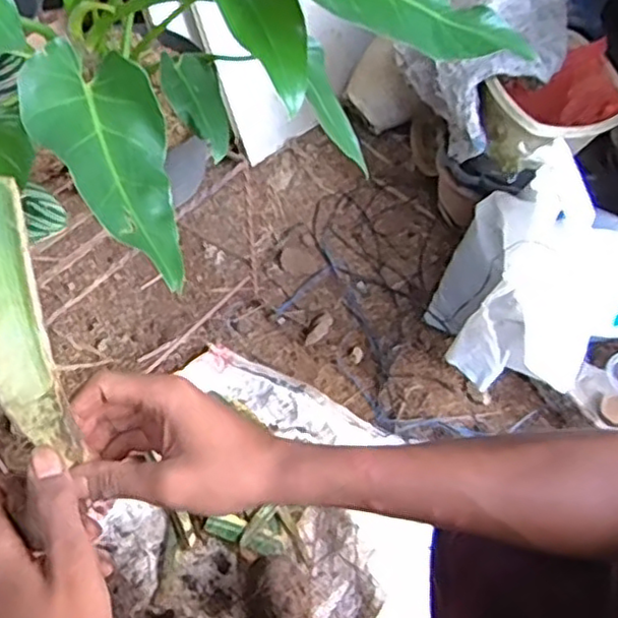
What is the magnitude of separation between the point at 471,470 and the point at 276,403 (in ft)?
2.23

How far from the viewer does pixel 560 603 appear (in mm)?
393

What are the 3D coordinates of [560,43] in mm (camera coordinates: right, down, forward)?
(391, -414, 1076)

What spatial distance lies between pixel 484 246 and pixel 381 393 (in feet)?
0.88

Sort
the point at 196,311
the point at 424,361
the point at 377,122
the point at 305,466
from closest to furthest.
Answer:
1. the point at 305,466
2. the point at 424,361
3. the point at 196,311
4. the point at 377,122

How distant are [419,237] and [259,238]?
0.31 m

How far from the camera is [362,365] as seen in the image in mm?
1089

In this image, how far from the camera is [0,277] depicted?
0.33 meters

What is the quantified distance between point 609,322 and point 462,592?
24.49 inches

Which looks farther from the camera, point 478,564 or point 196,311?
point 196,311

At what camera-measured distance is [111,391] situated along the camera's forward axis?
37.6 cm

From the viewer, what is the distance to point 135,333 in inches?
46.19

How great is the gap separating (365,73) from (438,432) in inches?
31.44

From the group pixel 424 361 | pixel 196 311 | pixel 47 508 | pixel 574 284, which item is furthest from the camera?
pixel 196 311

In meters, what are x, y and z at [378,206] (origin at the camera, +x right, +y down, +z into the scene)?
(0.140, -0.206, 1.378)

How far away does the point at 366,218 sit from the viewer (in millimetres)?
1356

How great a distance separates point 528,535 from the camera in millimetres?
372

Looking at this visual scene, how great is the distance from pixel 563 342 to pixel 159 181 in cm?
61.1

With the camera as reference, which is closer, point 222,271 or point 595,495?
point 595,495

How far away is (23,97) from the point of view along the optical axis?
1.583 ft

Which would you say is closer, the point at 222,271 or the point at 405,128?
the point at 222,271

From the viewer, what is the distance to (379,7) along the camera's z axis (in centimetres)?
53.8

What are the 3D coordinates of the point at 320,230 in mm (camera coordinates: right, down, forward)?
(22, -154, 1331)
